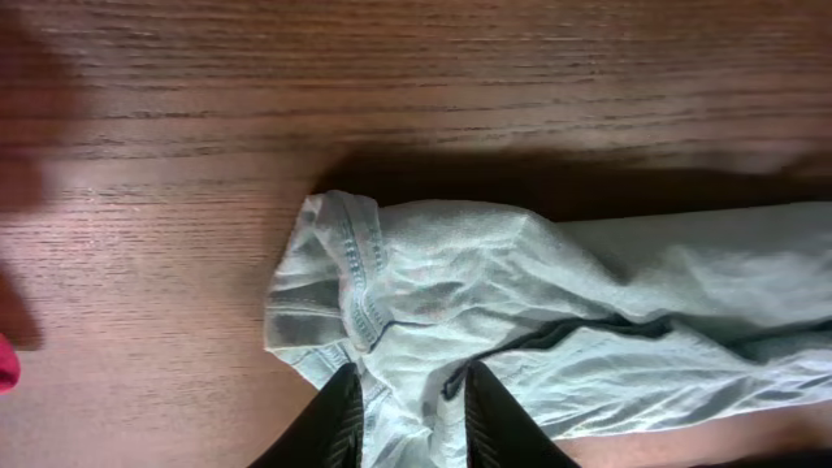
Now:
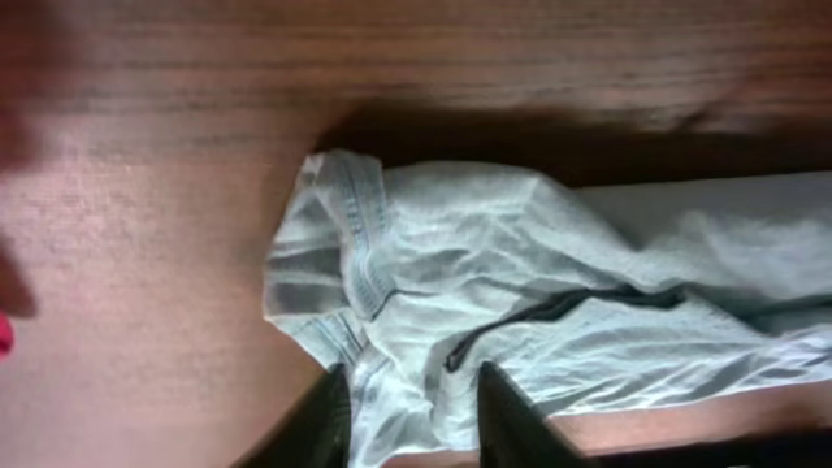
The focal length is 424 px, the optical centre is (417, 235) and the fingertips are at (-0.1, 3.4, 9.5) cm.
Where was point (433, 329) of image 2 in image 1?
[430, 357]
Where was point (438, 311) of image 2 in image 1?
[434, 340]
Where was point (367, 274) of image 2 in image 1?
[365, 308]
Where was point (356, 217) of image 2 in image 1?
[354, 256]
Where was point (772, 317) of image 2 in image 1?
[759, 344]
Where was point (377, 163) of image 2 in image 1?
[373, 203]
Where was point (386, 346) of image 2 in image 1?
[384, 375]
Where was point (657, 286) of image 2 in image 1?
[644, 317]
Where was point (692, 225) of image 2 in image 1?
[675, 258]
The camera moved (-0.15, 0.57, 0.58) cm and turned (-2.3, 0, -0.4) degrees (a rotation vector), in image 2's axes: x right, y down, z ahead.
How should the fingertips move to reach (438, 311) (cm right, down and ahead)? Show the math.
Match in image 1: (434, 340)
Lens distortion: small, but the shift is too small to rely on once the turn is undone
Estimated depth ≈ 15.4 cm
Right of the camera = (x - centre x) * depth / focal length = (438 - 417) * 15.4 / 424 = 0.8 cm
Down from the camera = (y - centre y) * depth / focal length = (311 - 235) * 15.4 / 424 = 2.8 cm
From the fingertips = (right, down, depth) - fingertips = (0.8, 2.8, 15.4) - (-0.1, 3.4, 9.5) = (0.9, -0.6, 5.9) cm
Would closing now pinch that exact spot? no
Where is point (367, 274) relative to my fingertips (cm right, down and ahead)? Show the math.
Match in image 1: (365, 308)
Lens distortion: small
Without the rotation = (365, 308) rotated by (2.3, 0, 0.4) degrees = (365, 290)
Parallax in y = 290 - 274 = 16 px
Pixels from centre = 290 - 235 = 55 px
Depth = (focal length * move down - pixels from centre * move ahead) / parallax = (424 * 0.57 - 55 * 0.58) / 16 = (241.68 - 31.9) / 16 = 209.78 / 16 = 13.1 cm
Right of the camera = (x - centre x) * depth / focal length = (367 - 417) * 13.1 / 424 = -1.5 cm
Down from the camera = (y - centre y) * depth / focal length = (274 - 235) * 13.1 / 424 = 1.2 cm
From the fingertips = (right, down, depth) - fingertips = (-1.5, 1.2, 13.1) - (-0.1, 3.4, 9.5) = (-1.4, -2.2, 3.6) cm
Would closing now pinch that exact spot? no
